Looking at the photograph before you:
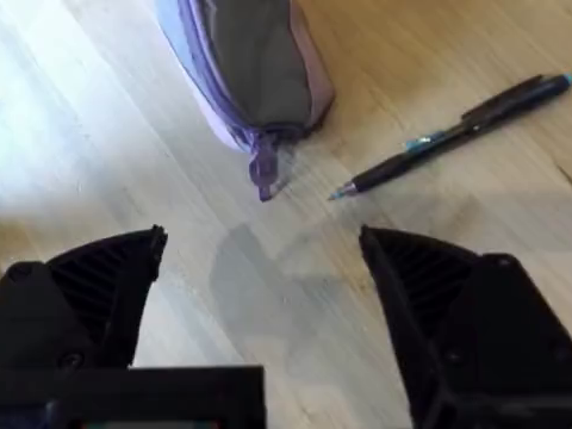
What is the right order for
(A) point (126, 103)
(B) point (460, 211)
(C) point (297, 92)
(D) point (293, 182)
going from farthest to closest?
(A) point (126, 103), (D) point (293, 182), (B) point (460, 211), (C) point (297, 92)

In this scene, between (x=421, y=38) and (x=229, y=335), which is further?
(x=229, y=335)

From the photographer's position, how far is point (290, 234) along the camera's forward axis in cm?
29.1

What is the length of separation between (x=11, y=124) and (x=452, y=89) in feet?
1.10

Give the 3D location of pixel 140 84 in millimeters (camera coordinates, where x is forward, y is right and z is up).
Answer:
(318, -109, 98)

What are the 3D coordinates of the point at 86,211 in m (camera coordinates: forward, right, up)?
(0.329, -0.155, 0.002)

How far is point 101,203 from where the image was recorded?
32.6 centimetres

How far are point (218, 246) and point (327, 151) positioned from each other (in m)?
0.10

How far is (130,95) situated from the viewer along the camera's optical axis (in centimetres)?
32.0

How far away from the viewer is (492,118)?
0.25 m

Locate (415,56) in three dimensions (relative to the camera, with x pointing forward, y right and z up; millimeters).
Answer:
(272, 79, 97)

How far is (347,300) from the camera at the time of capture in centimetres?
28.1

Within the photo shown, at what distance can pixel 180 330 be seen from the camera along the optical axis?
0.31 m

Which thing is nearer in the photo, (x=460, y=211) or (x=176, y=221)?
(x=460, y=211)

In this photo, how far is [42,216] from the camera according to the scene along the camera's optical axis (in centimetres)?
34.0

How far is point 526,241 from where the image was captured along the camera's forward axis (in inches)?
10.16

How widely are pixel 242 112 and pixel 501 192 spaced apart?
0.16 meters

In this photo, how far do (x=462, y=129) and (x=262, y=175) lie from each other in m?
0.12

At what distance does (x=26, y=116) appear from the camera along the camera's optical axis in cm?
34.3

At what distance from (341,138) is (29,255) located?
0.872ft

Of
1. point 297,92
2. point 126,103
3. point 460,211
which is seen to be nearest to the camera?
point 297,92

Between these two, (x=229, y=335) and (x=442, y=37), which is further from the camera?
(x=229, y=335)

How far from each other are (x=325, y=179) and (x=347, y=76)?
0.07 meters
